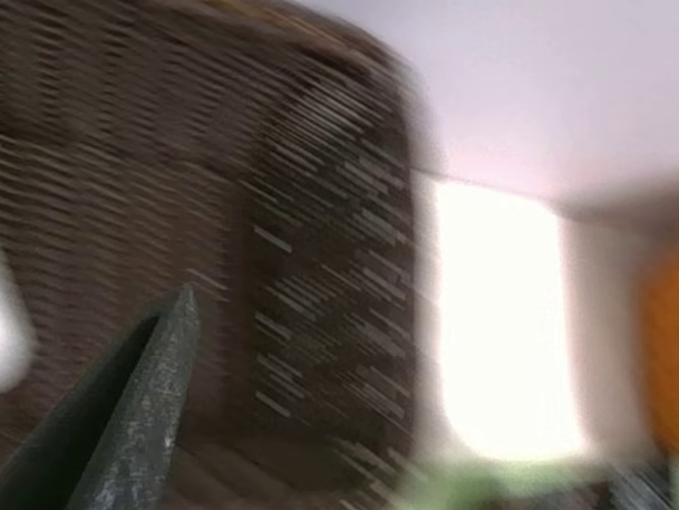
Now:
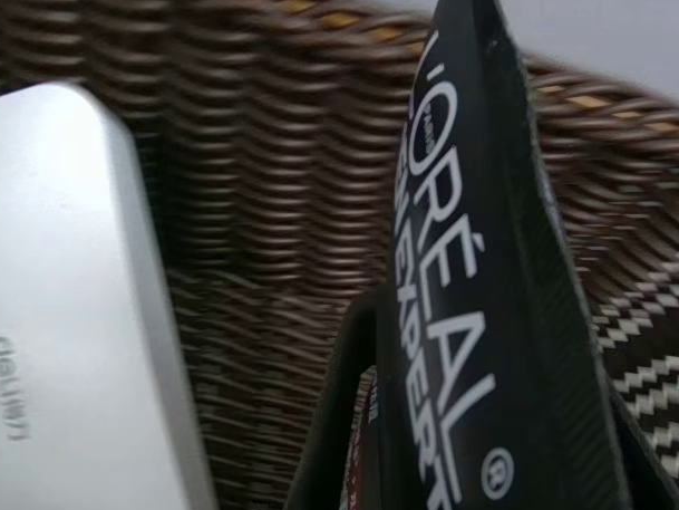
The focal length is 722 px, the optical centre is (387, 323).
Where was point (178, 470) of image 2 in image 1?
out of view
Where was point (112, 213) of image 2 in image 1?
out of view
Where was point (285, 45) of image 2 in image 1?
out of view
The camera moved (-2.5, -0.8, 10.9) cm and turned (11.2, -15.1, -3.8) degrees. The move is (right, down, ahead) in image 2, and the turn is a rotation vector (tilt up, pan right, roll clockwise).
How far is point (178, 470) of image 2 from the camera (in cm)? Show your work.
In image 1: out of view, so can't triangulate
Depth ≈ 15.9 cm
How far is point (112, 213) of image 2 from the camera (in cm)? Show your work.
In image 1: out of view, so can't triangulate
Depth ≈ 16.3 cm
